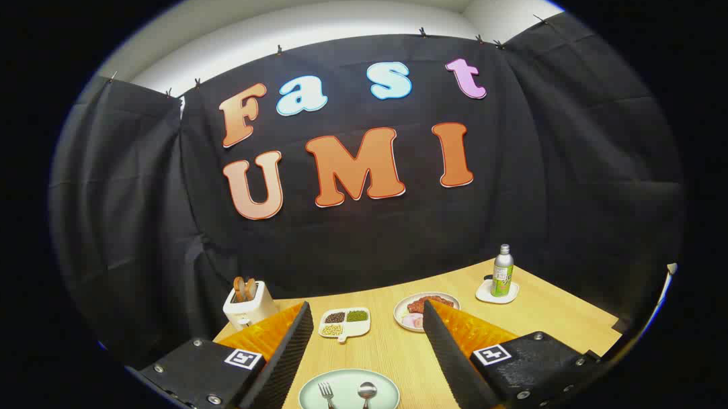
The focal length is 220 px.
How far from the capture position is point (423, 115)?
823mm

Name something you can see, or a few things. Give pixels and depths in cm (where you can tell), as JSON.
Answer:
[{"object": "white toaster", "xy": [249, 305], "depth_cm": 46.8}, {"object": "pale green plate", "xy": [385, 394]}, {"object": "white coaster", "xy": [487, 295], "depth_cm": 56.5}, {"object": "fork", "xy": [328, 395]}]

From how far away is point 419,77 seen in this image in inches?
31.97

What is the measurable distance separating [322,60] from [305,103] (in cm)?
28.5

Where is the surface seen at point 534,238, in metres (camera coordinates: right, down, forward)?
(0.871, 0.183, 0.864)

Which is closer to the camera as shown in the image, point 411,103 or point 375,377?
point 375,377

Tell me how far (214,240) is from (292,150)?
1.978 feet

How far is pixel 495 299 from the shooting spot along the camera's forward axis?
20.75 inches

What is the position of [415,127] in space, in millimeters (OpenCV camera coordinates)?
(208, -358, 827)

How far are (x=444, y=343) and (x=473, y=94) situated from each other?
1106 mm

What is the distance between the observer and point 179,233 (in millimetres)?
772

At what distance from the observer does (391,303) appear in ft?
2.214

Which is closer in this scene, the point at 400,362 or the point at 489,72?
the point at 400,362

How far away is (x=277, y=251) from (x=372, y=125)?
715 mm

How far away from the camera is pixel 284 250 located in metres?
0.869

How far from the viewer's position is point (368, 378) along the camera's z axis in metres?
0.328

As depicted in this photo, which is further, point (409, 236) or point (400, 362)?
point (409, 236)

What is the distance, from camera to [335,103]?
0.819 m
